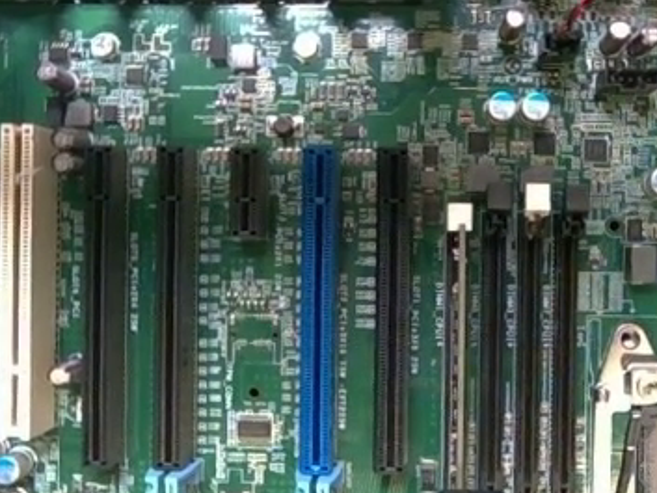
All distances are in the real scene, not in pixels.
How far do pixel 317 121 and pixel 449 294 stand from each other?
0.205ft

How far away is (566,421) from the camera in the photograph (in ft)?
0.654

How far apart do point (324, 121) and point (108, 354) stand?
0.090 metres

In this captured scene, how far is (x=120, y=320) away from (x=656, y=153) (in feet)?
0.527

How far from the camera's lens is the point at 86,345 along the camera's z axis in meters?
0.211

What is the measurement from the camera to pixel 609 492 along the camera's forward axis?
200 millimetres

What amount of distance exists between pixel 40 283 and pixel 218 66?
79mm

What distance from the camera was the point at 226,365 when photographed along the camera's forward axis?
0.709ft

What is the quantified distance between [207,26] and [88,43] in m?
0.035

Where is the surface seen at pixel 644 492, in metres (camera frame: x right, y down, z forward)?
(0.090, 0.070, 0.199)

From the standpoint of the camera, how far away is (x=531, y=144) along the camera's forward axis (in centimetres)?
20.4

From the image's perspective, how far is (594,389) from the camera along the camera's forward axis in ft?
0.654

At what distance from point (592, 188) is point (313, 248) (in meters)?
0.081

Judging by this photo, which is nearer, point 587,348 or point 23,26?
point 587,348

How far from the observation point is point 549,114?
20.3cm

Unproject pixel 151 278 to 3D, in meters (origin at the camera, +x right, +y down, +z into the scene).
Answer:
(-0.050, 0.009, 0.218)

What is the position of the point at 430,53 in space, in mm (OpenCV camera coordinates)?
(30, -56, 208)

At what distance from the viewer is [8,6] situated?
0.733 ft

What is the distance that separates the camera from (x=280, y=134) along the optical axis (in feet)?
0.697
